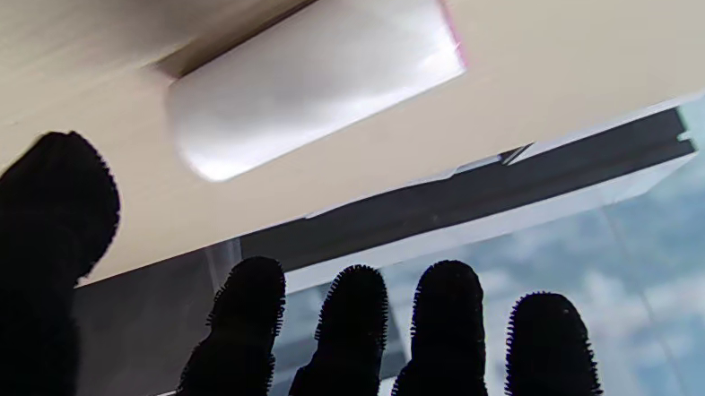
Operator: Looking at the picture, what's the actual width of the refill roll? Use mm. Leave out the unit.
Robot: 41
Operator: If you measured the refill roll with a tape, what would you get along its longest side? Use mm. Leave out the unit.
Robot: 101
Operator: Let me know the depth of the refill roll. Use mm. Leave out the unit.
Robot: 161
